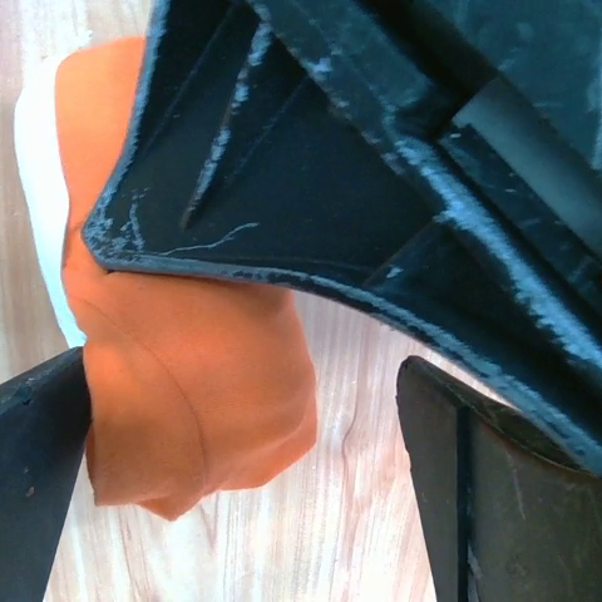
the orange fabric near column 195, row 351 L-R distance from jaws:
1.0 centimeters left
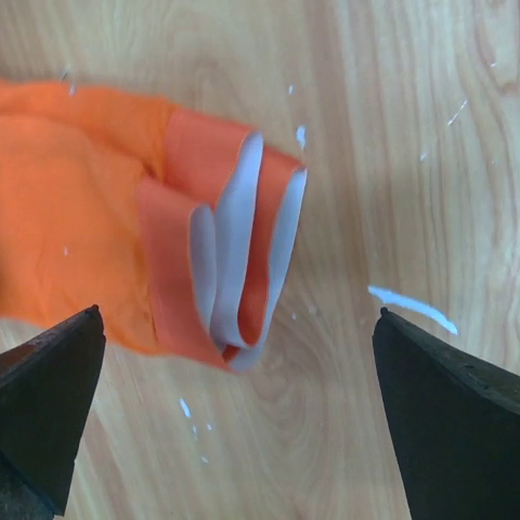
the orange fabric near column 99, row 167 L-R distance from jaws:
4.8 centimeters left
